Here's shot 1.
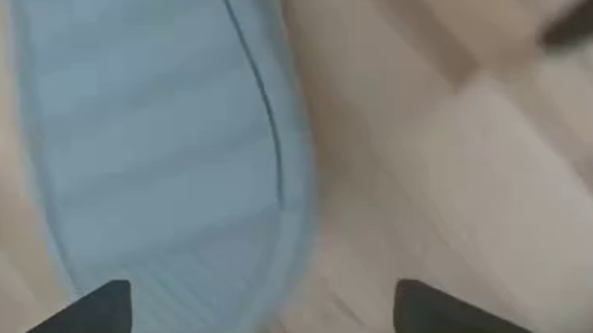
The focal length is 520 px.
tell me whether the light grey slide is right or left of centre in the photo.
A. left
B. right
A
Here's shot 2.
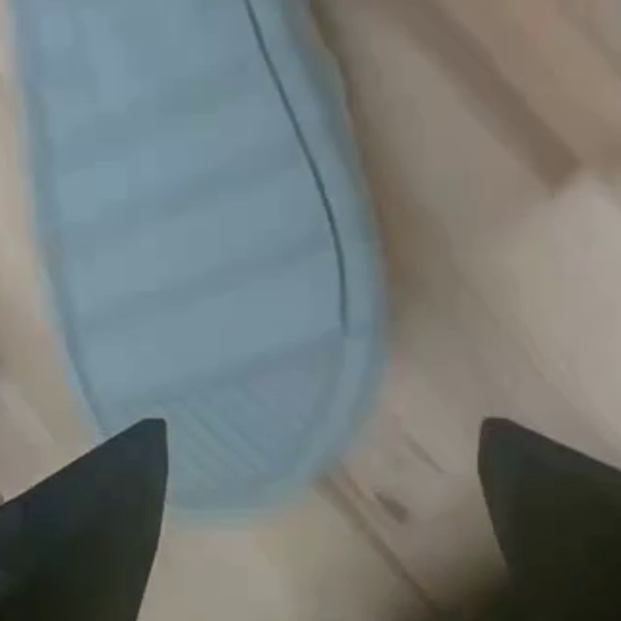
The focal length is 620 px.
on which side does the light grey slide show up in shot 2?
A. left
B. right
A
